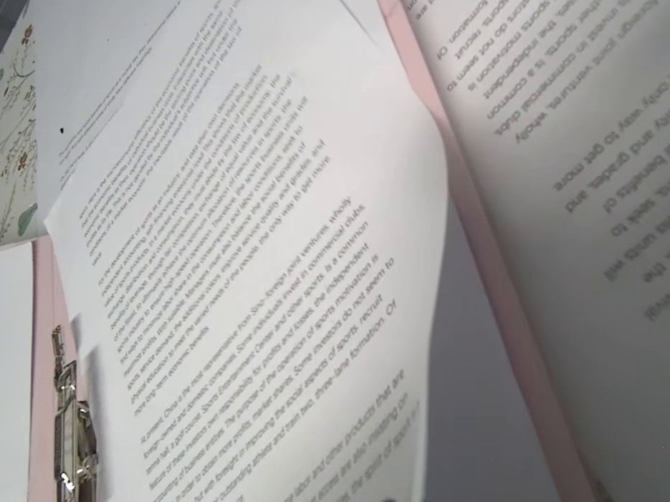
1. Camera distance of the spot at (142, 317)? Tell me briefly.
Around 235 mm.
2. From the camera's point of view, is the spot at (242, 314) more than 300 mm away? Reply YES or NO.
NO
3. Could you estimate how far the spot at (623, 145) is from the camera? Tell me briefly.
114 mm.
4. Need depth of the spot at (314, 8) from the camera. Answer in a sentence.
The depth is 199 mm.
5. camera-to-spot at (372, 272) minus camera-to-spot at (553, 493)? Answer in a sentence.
The gap is 45 mm.
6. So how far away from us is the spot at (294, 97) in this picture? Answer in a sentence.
The depth is 196 mm.
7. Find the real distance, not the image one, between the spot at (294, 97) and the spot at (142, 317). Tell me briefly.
Around 118 mm.
